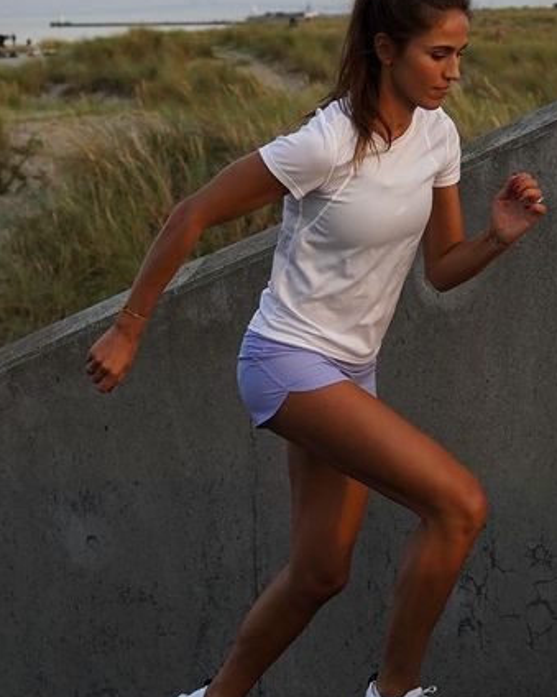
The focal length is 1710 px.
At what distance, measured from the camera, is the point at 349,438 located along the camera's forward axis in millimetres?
3884

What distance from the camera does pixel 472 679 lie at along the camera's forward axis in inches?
202

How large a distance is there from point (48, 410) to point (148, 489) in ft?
1.55

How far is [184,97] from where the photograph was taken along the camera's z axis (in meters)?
17.1

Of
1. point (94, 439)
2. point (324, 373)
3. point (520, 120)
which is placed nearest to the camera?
point (324, 373)

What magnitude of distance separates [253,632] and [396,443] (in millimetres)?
809

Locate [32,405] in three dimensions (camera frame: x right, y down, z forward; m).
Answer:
(-0.85, 0.20, 5.94)

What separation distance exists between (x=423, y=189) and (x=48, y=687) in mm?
2948

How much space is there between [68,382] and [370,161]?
2206 millimetres

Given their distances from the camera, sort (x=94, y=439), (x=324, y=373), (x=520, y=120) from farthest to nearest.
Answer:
(x=94, y=439) → (x=520, y=120) → (x=324, y=373)

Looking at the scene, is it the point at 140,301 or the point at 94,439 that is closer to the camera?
the point at 140,301

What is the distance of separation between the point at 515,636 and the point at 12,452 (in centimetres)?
198

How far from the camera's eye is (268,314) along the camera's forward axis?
3.99 meters

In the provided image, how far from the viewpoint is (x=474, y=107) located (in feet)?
42.3

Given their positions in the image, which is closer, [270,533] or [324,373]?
[324,373]

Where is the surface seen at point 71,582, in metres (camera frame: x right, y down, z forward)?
(-0.72, 0.82, 6.03)

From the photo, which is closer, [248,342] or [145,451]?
[248,342]

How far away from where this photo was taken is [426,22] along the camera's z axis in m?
3.88

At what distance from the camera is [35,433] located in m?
5.96

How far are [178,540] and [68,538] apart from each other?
1.58 ft

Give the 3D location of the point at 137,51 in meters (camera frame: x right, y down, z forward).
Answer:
(-1.97, -4.15, 24.07)

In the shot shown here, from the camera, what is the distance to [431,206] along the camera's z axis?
13.5 ft

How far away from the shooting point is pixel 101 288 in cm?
1001
